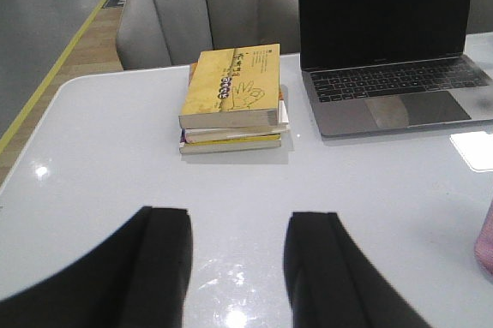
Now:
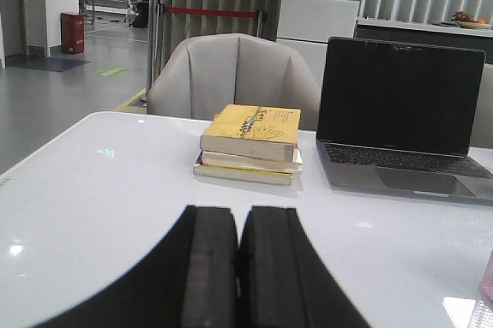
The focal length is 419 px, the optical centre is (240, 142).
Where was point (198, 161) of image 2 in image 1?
[182, 139]
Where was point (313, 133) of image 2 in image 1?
[297, 56]
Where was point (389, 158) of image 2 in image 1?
[380, 80]
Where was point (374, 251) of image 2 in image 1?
[369, 221]
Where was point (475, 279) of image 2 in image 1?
[470, 238]
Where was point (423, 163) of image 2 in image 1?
[416, 78]
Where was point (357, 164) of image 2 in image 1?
[346, 97]
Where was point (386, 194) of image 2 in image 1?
[378, 135]
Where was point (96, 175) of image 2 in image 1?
[85, 180]
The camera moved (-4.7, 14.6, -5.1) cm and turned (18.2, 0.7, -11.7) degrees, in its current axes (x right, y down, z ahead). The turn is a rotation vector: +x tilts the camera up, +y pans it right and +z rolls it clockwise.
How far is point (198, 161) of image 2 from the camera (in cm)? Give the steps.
In image 1: (182, 139)
Lens distortion: small
Without the rotation = (182, 139) rotated by (-18.2, -0.7, 11.7) degrees = (162, 262)
Parallax in y = 262 - 161 = 101 px
Pixels from centre = 262 - 142 = 120 px
Depth = (focal length * move down - pixels from centre * move ahead) / parallax = (419 * 14.6 - 120 * (-5.1)) / 101 = (6117.4 - (-612)) / 101 = 6729.4 / 101 = 66.6 cm
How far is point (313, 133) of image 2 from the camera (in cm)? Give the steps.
In image 1: (297, 56)
Lens distortion: small
Without the rotation = (297, 56) rotated by (-18.2, -0.7, 11.7) degrees = (294, 202)
Parallax in y = 202 - 133 = 69 px
Pixels from centre = 202 - 142 = 60 px
Depth = (focal length * move down - pixels from centre * move ahead) / parallax = (419 * 14.6 - 60 * (-5.1)) / 69 = (6117.4 - (-306)) / 69 = 6423.4 / 69 = 93.1 cm
